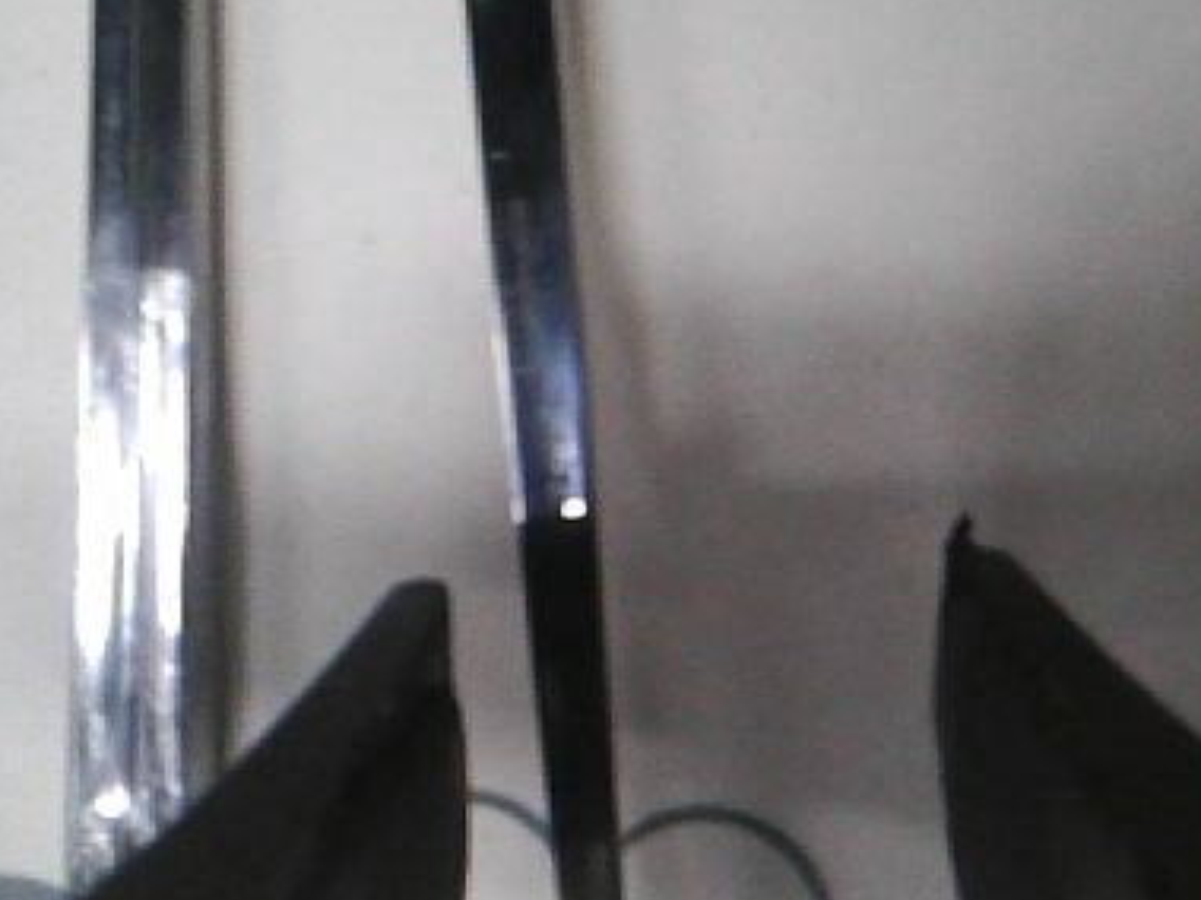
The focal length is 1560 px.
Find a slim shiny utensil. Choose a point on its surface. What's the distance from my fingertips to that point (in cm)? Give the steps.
Where the fingertips would meet: pixel (711, 683), depth ≈ 11.7 cm
Slim shiny utensil: pixel (150, 457), depth ≈ 13.7 cm
Forward = object depth - fingertip depth = 13.7 - 11.7 = 2.0 cm
Right of the fingertips ≈ -4.9 cm
Down from the fingertips ≈ -1.4 cm
Distance = √(forward² + right² + down²) = √(2.0² + (-4.9)² + (-1.4)²) = 5.5 cm
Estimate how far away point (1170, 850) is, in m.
0.075
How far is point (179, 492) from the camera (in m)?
0.137
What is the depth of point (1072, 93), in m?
0.127
